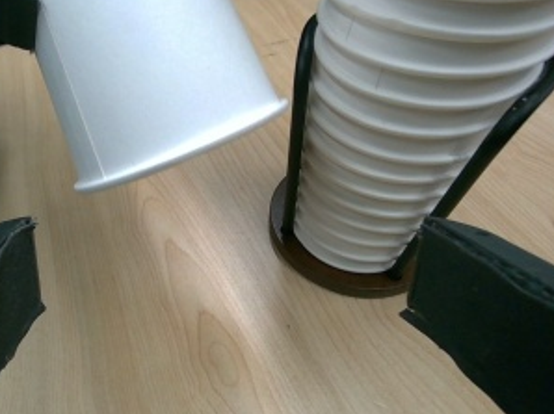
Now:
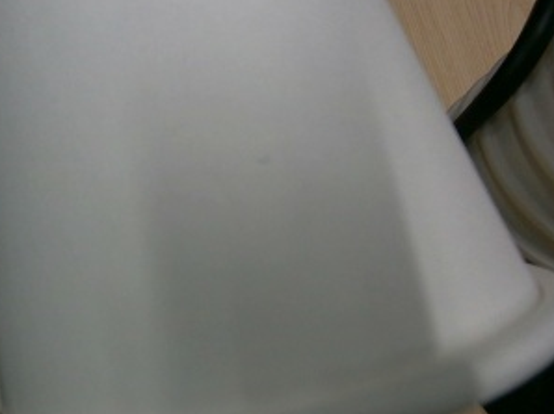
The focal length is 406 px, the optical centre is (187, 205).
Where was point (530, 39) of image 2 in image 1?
[303, 51]
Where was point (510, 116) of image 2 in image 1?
[315, 94]
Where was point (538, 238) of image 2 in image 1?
[364, 159]
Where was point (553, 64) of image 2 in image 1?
[317, 58]
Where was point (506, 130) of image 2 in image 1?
[318, 103]
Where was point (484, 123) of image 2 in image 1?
[305, 104]
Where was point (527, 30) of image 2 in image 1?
[301, 48]
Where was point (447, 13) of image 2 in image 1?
hidden
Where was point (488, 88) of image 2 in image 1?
[296, 83]
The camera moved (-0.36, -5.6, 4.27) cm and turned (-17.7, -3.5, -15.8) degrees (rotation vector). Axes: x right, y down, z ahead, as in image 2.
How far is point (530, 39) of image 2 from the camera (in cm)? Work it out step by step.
In image 1: (303, 51)
Lens distortion: small
Corrected for the turn = (303, 51) rotated by (17.7, 3.5, 15.8) degrees = (419, -69)
Shift in x = 419 - 530 = -111 px
Pixels from centre = 419 - 187 = 232 px
Depth = (focal length · move right - pixels from centre · move ahead) / shift = (406 · (-0.36) - 232 · 4.27) / (-111) = (-146.16 - 990.64) / (-111) = -1136.8 / (-111) = 10.2 cm
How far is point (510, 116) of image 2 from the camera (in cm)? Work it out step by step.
In image 1: (315, 94)
Lens distortion: small
Corrected for the turn = (315, 94) rotated by (17.7, 3.5, 15.8) degrees = (411, -9)
Shift in y = -9 - 116 = -125 px
Pixels from centre = -9 - 205 = -214 px
Depth = (focal length · move down - pixels from centre · move ahead) / shift = (406 · (-5.6) - (-214) · 4.27) / (-125) = (-2273.6 - (-913.78)) / (-125) = -1359.82 / (-125) = 10.9 cm
